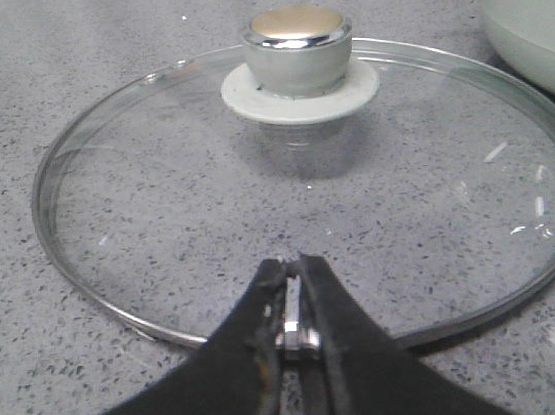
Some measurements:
Query: Roughly how far is the spot at [521, 251] from the gold-topped knob located at [299, 45] in the actual scene?
Result: around 113 millimeters
Query: Give the depth of the spot at [333, 232] relative to the camera.
Result: around 198 millimeters
Query: From where this photo was taken, how far away is the spot at [521, 251]?
Result: around 182 millimeters
Query: What is the distance between the camera and the spot at [277, 179]?
Result: around 228 millimeters
Query: which is deeper the spot at [539, 330] or the spot at [460, 218]
Result: the spot at [460, 218]
